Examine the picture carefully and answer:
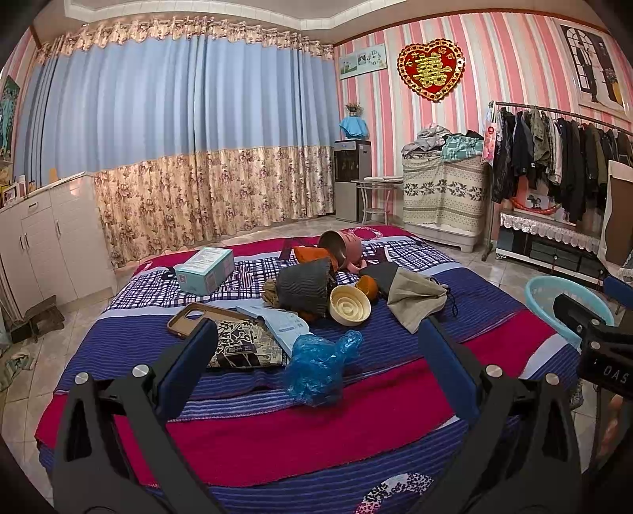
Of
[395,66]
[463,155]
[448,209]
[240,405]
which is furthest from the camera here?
[395,66]

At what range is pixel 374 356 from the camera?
0.839ft

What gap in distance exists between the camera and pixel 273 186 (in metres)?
2.71

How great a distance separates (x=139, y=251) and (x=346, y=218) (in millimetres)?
2408

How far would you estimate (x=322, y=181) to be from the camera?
3.06 meters

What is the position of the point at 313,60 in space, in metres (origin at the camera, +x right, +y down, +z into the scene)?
(-0.037, -2.544, 2.526)

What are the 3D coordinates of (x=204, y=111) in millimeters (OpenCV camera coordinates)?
(-1103, -1382, 1935)

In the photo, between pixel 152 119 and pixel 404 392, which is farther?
pixel 152 119

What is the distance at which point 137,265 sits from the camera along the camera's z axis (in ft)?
6.04

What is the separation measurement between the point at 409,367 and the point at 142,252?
242.4cm

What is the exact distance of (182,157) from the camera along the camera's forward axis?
195.7 centimetres

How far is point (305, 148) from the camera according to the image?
9.158 ft

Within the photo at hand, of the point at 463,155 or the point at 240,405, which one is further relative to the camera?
the point at 463,155

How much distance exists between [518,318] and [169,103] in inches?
106.16

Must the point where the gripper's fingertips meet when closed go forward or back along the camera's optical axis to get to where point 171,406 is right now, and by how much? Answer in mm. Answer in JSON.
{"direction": "back", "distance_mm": 73}

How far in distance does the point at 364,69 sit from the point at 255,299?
3.28 m

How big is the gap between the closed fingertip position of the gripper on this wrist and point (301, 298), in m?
0.20

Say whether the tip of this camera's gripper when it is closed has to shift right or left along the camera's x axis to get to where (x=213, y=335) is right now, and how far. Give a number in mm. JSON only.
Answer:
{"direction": "left", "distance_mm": 46}

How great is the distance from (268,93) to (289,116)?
391 mm

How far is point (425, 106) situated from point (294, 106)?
151.7 cm

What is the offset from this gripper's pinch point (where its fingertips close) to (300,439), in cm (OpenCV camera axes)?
(-1.3, 12.9, 3.6)

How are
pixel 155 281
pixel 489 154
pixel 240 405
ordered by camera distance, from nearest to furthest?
pixel 240 405 → pixel 155 281 → pixel 489 154

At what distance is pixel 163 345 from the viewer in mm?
268

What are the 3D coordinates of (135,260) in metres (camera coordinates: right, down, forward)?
(-1.720, 0.087, 1.860)

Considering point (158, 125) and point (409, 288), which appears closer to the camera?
point (409, 288)

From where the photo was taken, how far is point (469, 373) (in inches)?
2.43

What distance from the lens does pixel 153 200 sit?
6.146ft
